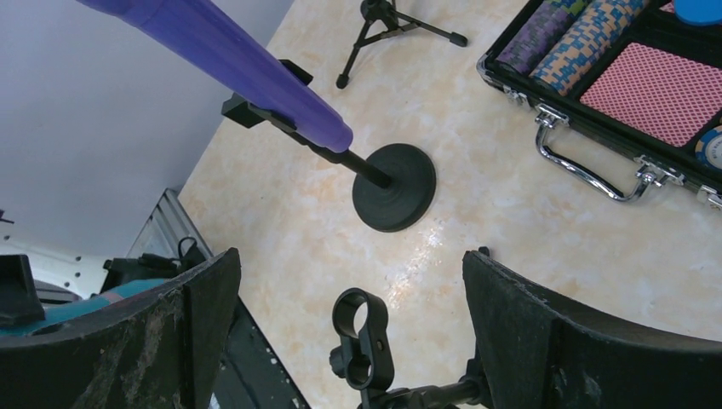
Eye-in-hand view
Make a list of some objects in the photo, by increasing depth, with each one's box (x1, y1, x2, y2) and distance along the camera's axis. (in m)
- purple tube: [77, 0, 352, 153], 0.188 m
- red playing card deck: [580, 43, 722, 147], 0.292 m
- black round base stand: [352, 144, 437, 233], 0.420 m

